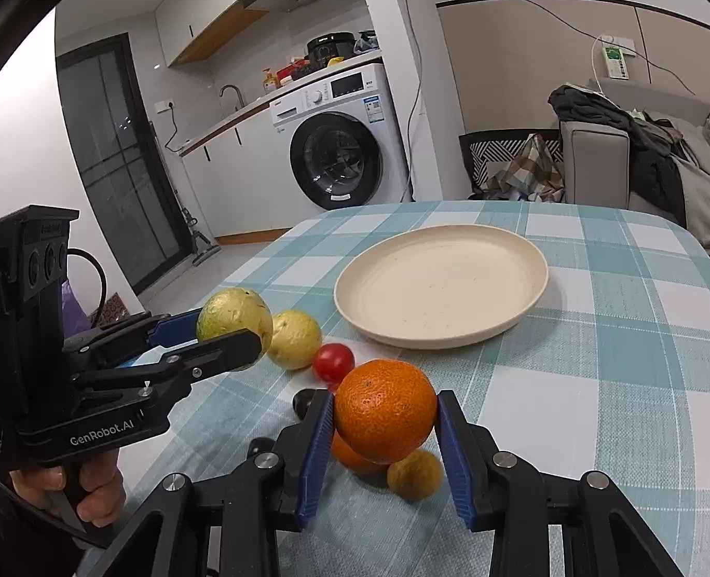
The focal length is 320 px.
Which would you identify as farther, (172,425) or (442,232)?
(442,232)

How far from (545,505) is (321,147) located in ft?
5.302

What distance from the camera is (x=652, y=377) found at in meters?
0.140

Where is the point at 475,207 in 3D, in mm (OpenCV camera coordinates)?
(183, -129, 459)

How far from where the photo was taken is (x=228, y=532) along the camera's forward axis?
0.048 metres

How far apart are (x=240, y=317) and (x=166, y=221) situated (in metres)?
2.489

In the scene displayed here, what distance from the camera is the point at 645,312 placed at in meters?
0.187

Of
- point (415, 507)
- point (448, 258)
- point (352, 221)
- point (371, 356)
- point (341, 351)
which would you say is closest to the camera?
point (415, 507)

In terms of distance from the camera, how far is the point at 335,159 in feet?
5.115

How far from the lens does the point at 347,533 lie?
0.436ft

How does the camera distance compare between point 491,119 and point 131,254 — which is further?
point 131,254

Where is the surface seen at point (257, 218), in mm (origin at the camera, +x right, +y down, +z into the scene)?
(-656, -477, 2047)

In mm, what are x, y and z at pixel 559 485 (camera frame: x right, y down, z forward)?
(53, 51, 59)

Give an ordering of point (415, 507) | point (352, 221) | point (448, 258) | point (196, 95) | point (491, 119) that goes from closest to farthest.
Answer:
1. point (415, 507)
2. point (448, 258)
3. point (352, 221)
4. point (491, 119)
5. point (196, 95)

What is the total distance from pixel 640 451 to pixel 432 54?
151.6 cm

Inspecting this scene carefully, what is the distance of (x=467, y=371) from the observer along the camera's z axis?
0.207m

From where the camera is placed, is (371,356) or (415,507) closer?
(415,507)

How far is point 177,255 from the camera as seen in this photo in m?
2.251

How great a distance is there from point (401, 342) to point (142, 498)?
0.822 feet

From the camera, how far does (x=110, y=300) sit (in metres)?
1.275

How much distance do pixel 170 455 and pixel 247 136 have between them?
1858mm

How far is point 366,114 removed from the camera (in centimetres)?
115.9

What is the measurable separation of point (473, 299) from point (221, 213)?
234.1 centimetres
